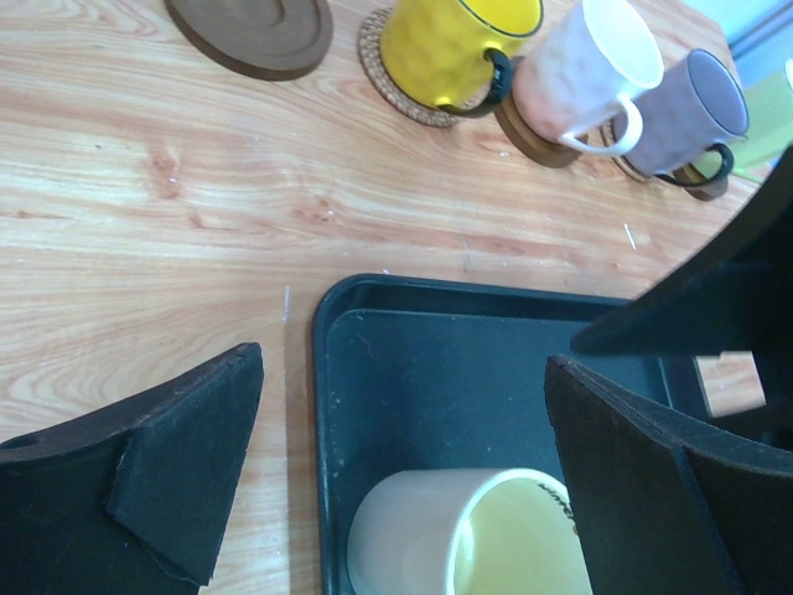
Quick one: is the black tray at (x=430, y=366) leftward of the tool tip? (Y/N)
N.
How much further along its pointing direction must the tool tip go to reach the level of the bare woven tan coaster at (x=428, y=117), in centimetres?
26.4 centimetres.
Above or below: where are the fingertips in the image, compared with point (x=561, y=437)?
Above.
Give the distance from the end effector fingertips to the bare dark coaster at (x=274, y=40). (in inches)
10.5 inches.
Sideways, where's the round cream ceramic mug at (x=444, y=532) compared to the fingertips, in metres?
Right by 0.017 metres.
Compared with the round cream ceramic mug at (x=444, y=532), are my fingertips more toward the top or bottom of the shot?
Top.
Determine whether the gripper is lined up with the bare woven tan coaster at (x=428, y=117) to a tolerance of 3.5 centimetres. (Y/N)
N.
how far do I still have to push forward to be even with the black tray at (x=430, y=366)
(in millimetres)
86 millimetres.
